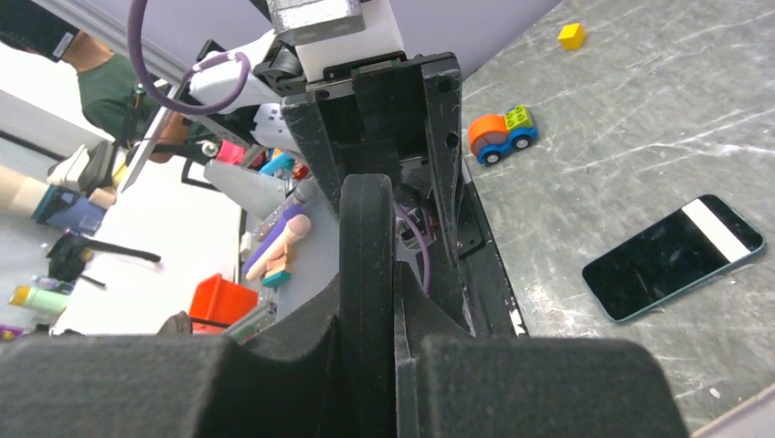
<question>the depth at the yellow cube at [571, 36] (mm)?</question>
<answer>About 570 millimetres.</answer>
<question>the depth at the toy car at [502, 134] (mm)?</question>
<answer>About 565 millimetres.</answer>
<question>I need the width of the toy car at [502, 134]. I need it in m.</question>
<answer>I'd put it at 0.061 metres.</answer>
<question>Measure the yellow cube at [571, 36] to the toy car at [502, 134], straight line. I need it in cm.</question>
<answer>Somewhere around 17.7 centimetres.</answer>
